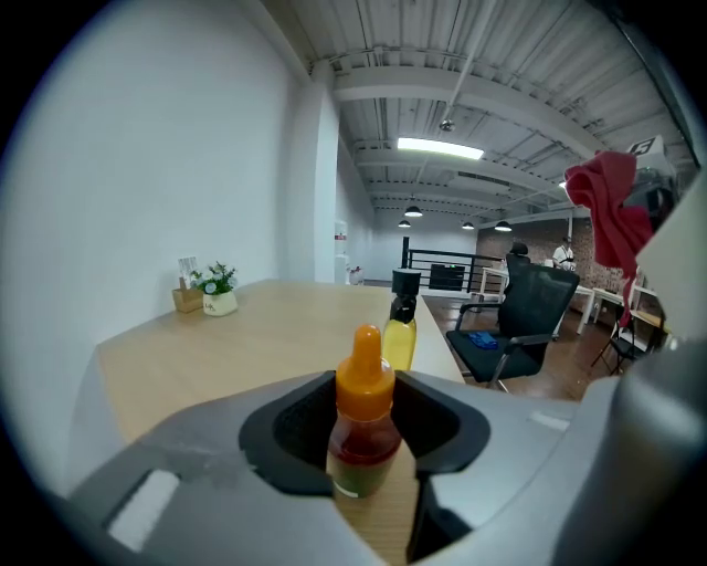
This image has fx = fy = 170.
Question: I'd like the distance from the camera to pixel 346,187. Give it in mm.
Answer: Roughly 2807 mm from the viewpoint.

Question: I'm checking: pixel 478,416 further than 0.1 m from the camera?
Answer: nope

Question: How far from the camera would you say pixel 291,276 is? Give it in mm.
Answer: It's about 1380 mm away.

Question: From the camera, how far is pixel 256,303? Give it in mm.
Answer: I'd say 621 mm.

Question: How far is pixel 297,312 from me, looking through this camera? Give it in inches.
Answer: Roughly 22.3 in from the viewpoint.

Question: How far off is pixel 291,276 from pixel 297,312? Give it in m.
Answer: It's about 0.903 m.

